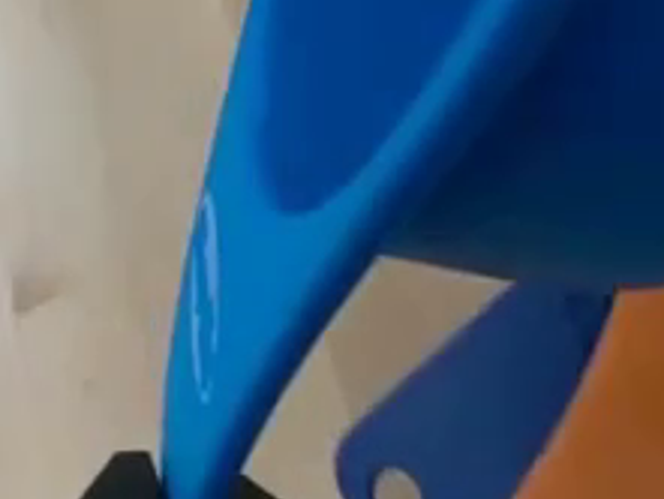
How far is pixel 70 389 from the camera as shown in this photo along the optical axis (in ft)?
0.883

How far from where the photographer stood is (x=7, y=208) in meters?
0.299

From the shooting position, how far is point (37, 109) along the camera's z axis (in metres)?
0.301

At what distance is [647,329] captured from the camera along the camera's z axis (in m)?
0.142

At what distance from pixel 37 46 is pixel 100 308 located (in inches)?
3.70

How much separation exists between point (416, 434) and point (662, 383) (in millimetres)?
37

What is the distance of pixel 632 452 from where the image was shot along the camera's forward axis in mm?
144

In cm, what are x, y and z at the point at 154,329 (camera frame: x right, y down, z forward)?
(-4.7, 2.1, 26.0)

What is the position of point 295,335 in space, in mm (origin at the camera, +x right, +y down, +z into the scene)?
(-3, 7, 79)

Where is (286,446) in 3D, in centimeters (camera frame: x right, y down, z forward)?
(-1.1, 4.7, 23.4)

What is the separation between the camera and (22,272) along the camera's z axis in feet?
0.949

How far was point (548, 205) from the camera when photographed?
0.082 meters

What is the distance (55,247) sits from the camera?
0.284 metres

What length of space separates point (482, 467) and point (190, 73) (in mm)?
157

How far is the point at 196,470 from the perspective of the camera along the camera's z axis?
0.285 feet
